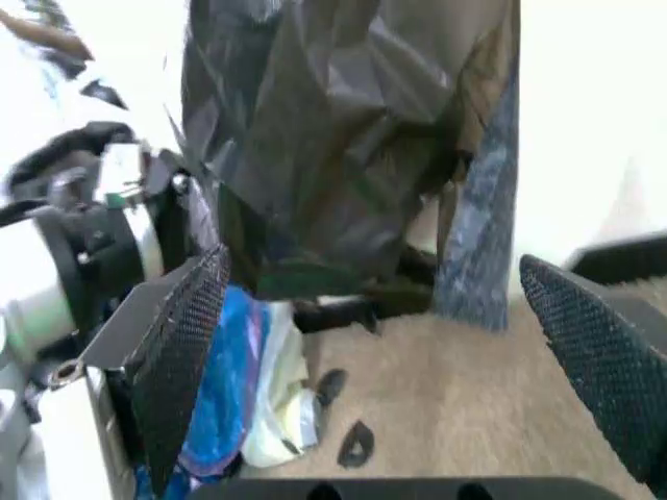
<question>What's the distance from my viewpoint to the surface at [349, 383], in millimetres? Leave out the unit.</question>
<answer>644</answer>
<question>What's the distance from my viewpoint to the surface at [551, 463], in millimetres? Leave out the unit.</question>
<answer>390</answer>
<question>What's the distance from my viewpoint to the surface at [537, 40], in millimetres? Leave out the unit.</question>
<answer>376</answer>
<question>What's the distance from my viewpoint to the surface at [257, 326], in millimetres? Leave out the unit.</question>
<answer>662</answer>
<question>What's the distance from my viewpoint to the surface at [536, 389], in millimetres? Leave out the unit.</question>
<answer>450</answer>
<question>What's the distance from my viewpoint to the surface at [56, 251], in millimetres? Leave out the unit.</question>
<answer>205</answer>
